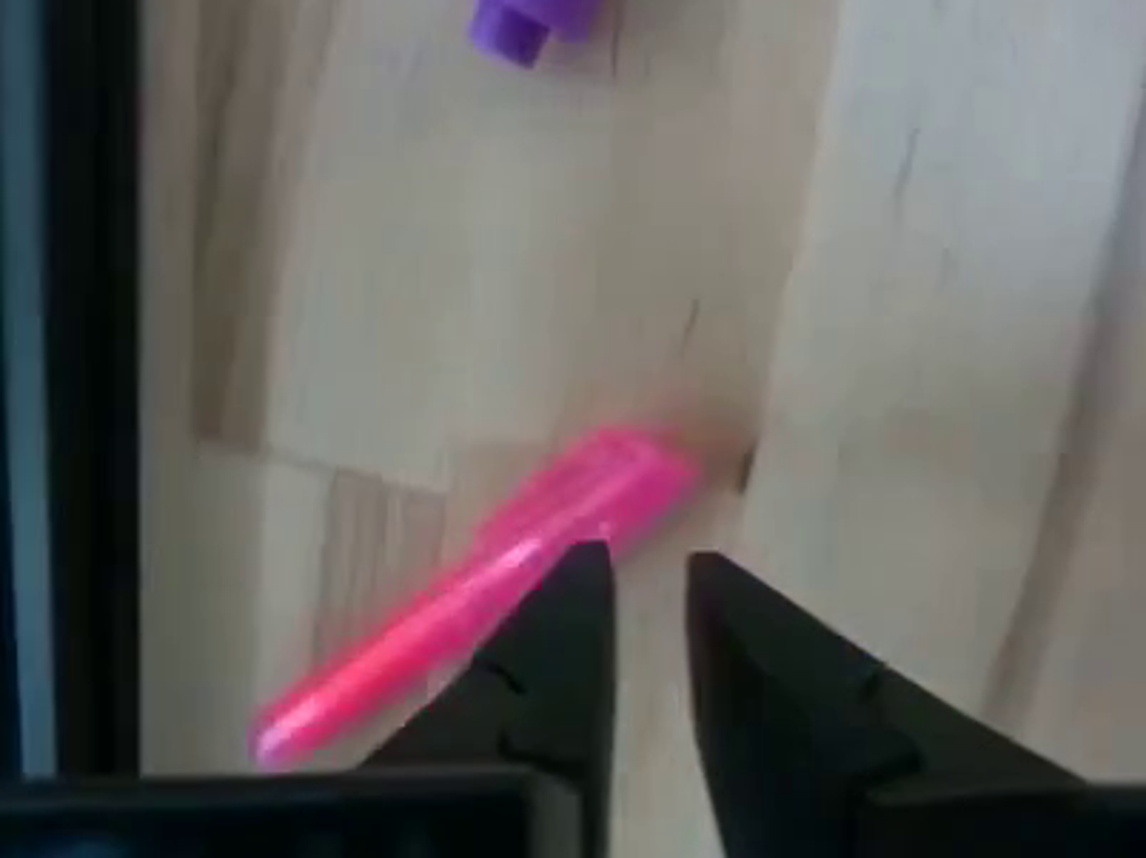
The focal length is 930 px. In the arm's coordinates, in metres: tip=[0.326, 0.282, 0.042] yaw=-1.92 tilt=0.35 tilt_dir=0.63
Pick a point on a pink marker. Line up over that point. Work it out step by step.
Pink marker: pixel (480, 585)
Going straight down, the gripper lands at: (692, 535)
Error right in the image ≈ -0.029 m
Error up in the image ≈ -0.006 m
Image right, in the arm's axes = (cos(yaw), sin(yaw)) = (cos(-1.92), sin(-1.92)) = (-0.342, -0.940)
Image up, in the arm's axes = (-sin(yaw), cos(yaw)) = (0.940, -0.342)
Move = error right * image right + error up * image up = -0.029 * (-0.342, -0.940) + (-0.006) * (0.940, -0.342) = (0.004, 0.029) m
Goal = tip + move = (0.326, 0.282) + (0.004, 0.029) = (0.330, 0.311) m
Distance to move = sqrt(0.004^2 + 0.029^2) = 0.029 m
Lined up before moving (within 0.02 m)? 0.029 >= 0.02, so no
